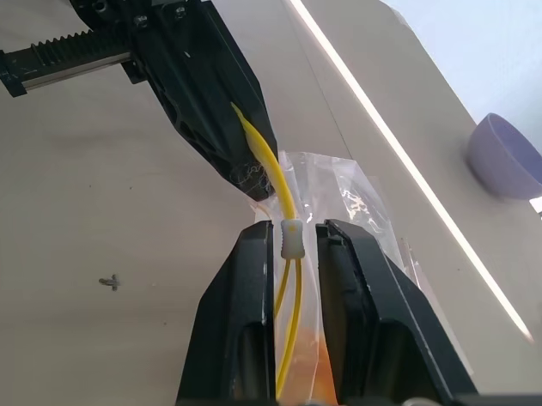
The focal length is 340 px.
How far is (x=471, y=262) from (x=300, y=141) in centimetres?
22.0

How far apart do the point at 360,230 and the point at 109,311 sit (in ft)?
0.40

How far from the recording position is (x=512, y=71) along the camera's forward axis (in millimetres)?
715

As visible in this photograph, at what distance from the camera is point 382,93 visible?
0.45 m

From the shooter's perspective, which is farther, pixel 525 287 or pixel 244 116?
pixel 525 287

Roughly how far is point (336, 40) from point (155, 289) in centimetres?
42.6

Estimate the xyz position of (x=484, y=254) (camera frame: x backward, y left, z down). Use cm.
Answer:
(-36.7, -23.3, 5.6)

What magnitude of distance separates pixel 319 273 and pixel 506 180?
0.44 m

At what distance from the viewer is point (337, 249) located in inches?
3.02

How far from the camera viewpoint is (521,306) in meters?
0.35

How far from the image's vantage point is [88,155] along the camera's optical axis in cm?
18.1

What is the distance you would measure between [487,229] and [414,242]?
0.524 feet

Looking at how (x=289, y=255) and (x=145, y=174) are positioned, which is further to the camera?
(x=145, y=174)

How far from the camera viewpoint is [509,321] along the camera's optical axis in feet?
1.06

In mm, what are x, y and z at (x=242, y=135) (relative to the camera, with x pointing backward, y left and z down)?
(-122, 10, -25)

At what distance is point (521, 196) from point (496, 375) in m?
0.25

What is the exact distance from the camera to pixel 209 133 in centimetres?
11.8

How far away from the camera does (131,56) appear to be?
0.12 metres

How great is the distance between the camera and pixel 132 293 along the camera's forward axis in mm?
158

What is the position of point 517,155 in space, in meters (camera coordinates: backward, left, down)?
(-0.477, -0.350, -0.067)

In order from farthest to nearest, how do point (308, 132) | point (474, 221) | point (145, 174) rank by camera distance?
point (474, 221)
point (308, 132)
point (145, 174)

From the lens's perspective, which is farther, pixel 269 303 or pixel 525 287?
pixel 525 287

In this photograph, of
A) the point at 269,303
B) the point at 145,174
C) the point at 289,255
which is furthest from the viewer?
the point at 145,174
